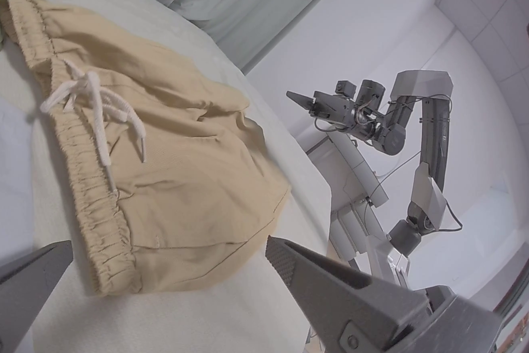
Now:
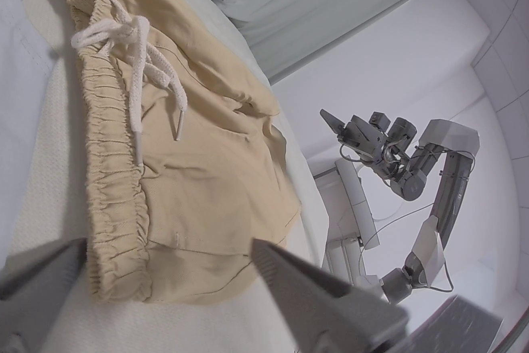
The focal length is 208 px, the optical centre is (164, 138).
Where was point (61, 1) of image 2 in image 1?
[25, 67]
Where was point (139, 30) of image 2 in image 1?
[90, 83]
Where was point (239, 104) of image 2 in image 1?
[203, 110]
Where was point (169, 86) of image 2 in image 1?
[127, 120]
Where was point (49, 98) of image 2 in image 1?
[35, 155]
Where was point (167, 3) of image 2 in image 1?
[113, 45]
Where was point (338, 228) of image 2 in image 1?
[345, 194]
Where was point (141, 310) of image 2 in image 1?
[138, 299]
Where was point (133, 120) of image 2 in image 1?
[102, 157]
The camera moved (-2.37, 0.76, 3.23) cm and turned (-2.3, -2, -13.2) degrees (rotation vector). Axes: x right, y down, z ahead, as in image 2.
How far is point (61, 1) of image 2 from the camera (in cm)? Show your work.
Match in image 1: (25, 67)
Lens distortion: too large to triangulate
Estimated depth: about 14.5 cm
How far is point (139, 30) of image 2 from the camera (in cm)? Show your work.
Match in image 1: (90, 83)
Lens distortion: too large to triangulate
Estimated depth: about 12.0 cm
